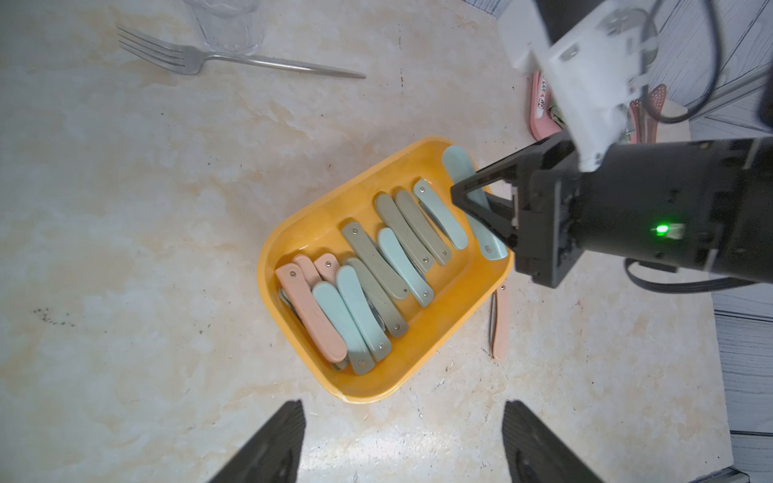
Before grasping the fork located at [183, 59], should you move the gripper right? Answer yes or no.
no

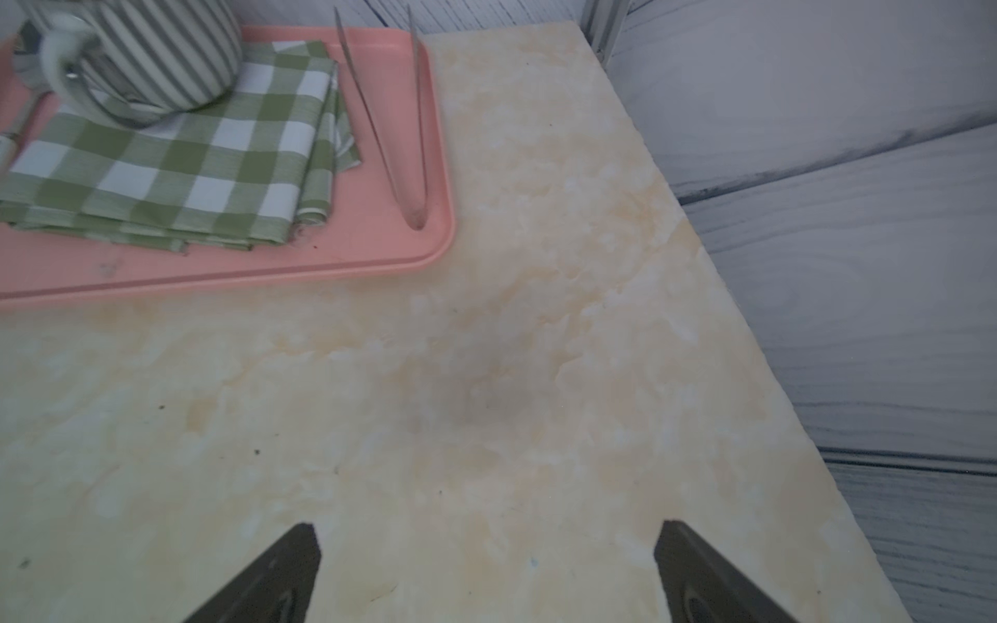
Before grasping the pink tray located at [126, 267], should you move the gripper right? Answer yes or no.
no

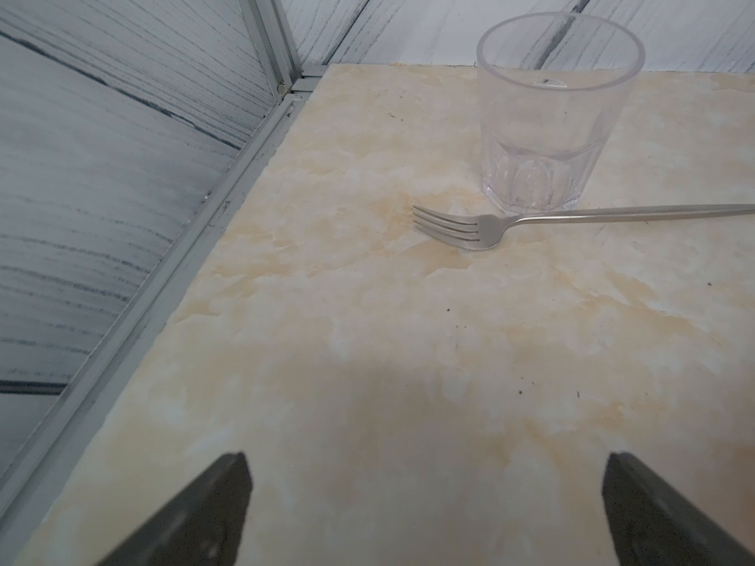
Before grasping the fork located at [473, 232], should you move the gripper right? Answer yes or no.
yes

